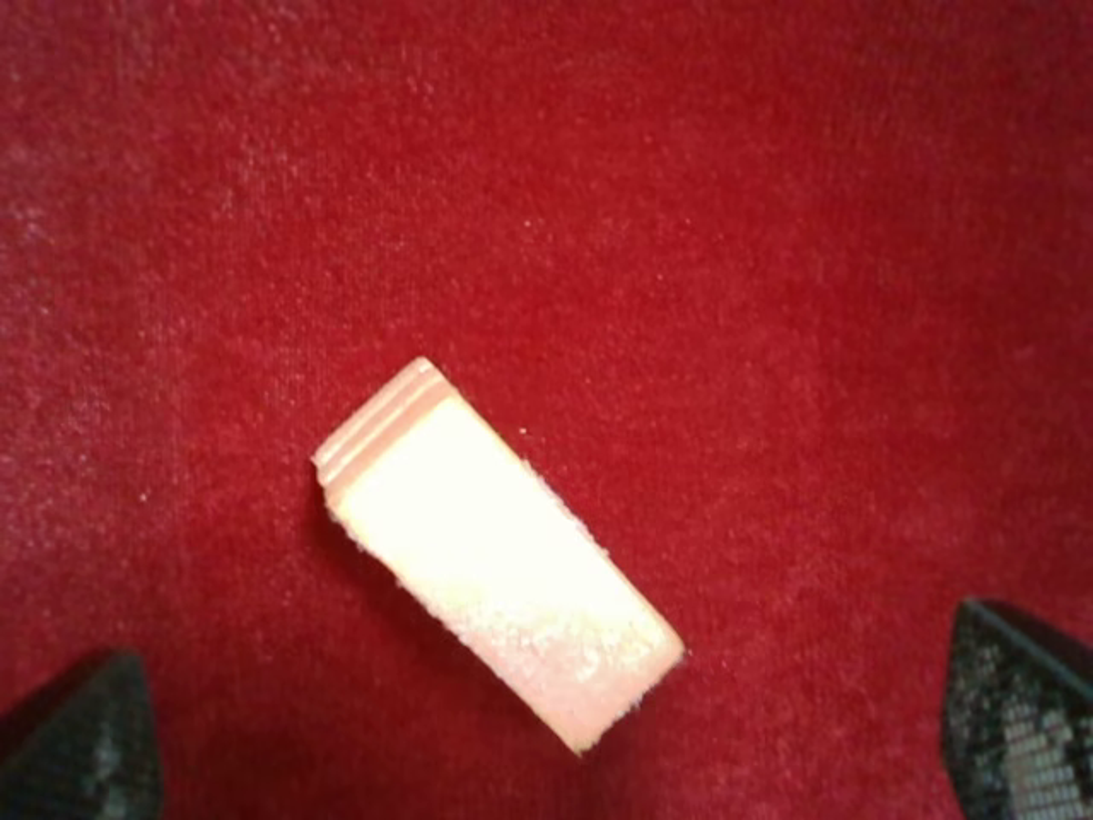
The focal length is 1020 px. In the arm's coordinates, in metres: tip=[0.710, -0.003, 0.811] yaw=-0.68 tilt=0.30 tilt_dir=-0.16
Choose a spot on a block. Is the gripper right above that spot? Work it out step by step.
Block: pixel (427, 487)
Where the gripper would land: (497, 543)
Gap right in the image: about -0.011 m
Gap up in the image: about 0.010 m
Image right, in the arm's axes = (cos(yaw), sin(yaw)) = (cos(-0.68), sin(-0.68)) = (0.778, -0.629)
Image up, in the arm's axes = (-sin(yaw), cos(yaw)) = (0.629, 0.778)
Move = gap right * image right + gap up * image up = -0.011 * (0.778, -0.629) + 0.010 * (0.629, 0.778) = (-0.002, 0.015) m
Goal = tip + move = (0.710, -0.003) + (-0.002, 0.015) = (0.708, 0.012) m
Distance to move = sqrt((-0.002)^2 + 0.015^2) = 0.015 m
Lined up (within 0.02 m)? 0.015 < 0.02, so yes
